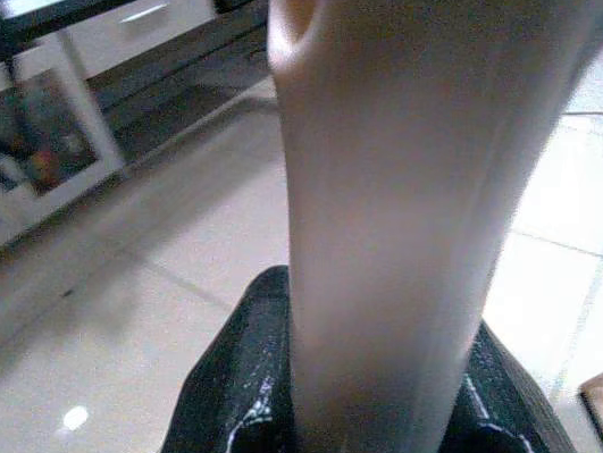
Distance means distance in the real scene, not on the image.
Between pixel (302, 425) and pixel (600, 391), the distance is 874 mm.
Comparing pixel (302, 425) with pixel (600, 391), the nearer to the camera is pixel (302, 425).
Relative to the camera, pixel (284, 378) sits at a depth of 60 mm.
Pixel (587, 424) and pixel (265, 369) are 843 mm apart.
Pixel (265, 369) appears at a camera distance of 60 mm.
